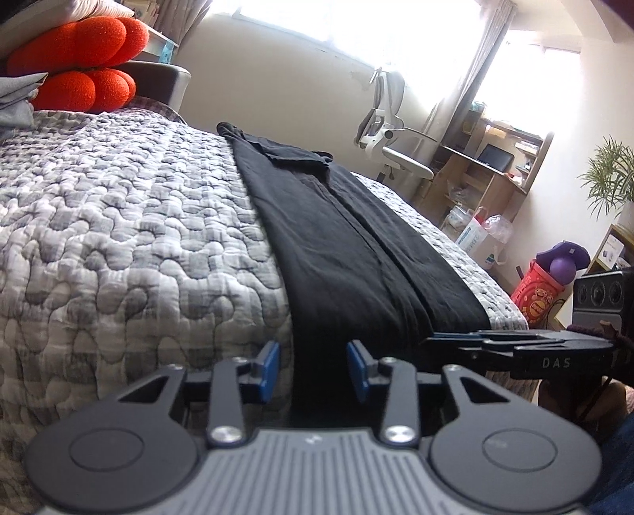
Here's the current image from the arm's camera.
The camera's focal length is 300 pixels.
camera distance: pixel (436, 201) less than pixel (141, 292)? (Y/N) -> N
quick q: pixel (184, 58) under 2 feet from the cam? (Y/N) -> N
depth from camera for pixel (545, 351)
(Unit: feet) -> 0.5 feet
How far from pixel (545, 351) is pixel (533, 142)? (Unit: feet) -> 8.1 feet
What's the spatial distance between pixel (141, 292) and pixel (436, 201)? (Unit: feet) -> 8.8 feet
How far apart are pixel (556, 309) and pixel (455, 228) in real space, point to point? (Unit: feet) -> 3.2 feet
